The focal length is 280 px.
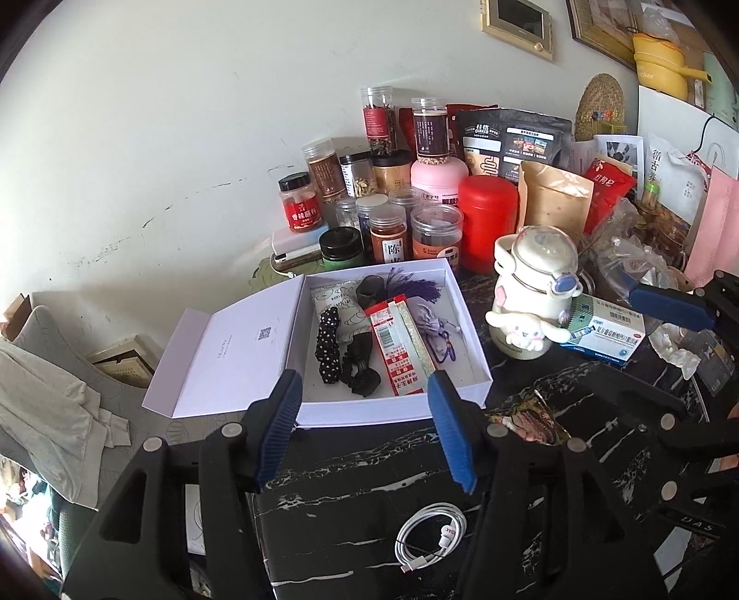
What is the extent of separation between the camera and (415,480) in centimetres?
24.9

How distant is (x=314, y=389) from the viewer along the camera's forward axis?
13.77 inches

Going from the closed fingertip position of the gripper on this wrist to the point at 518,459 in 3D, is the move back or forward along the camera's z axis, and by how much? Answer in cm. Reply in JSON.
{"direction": "back", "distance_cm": 7.0}

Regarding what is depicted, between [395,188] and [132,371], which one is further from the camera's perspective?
[132,371]

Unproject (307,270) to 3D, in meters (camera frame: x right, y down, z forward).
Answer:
(-0.114, -0.053, 0.553)

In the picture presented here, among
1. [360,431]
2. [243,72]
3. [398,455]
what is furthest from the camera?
[243,72]

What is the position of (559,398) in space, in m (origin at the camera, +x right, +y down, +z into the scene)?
(0.244, 0.127, 0.279)

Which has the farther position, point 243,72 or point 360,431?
point 243,72

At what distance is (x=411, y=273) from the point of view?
444mm

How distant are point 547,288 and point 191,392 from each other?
1.596 ft

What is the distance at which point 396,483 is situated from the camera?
0.249 m

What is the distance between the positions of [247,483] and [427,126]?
0.494 meters

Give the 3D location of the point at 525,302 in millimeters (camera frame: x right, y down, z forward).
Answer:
(173, 6, 272)

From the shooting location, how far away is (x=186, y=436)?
1.913 feet

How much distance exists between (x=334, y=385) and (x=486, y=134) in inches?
19.47

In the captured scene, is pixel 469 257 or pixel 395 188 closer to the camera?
pixel 469 257

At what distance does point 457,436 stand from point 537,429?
226 mm

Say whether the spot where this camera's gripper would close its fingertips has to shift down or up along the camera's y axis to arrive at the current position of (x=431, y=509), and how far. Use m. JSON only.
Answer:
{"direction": "down", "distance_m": 0.173}

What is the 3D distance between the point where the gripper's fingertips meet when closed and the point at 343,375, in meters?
0.225

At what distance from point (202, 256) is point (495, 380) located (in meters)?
0.621

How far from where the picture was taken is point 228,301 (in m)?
0.655

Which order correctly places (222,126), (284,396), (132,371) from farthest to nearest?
(132,371)
(222,126)
(284,396)

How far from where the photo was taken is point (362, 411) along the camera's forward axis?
28.5cm

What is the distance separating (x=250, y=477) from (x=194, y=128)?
1.926 feet

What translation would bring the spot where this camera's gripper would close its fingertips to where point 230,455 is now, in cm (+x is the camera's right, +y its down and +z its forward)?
(-3.7, 0.9, -6.8)

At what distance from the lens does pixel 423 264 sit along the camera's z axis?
43.5 centimetres

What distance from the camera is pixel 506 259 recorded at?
0.281 meters
